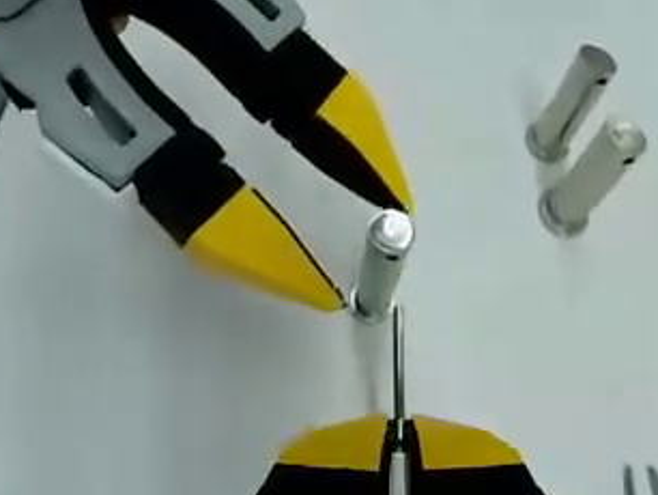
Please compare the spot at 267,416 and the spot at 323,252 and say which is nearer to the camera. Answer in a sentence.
From the camera's viewpoint, the closer of the spot at 267,416 and the spot at 323,252 is the spot at 267,416.
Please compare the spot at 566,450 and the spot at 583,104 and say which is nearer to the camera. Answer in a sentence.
From the camera's viewpoint, the closer of the spot at 566,450 and the spot at 583,104 is the spot at 566,450.
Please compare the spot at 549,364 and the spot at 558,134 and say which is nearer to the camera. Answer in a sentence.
From the camera's viewpoint, the closer of the spot at 549,364 and the spot at 558,134 is the spot at 549,364.
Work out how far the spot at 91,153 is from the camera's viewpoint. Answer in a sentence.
The distance between the camera and the spot at 91,153 comes out to 0.101 meters.
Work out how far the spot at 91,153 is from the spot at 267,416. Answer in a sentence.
The straight-line distance between the spot at 91,153 and the spot at 267,416 is 0.111 meters.
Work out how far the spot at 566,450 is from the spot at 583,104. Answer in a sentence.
Measured point to point, the spot at 566,450 and the spot at 583,104 are 0.152 meters apart.
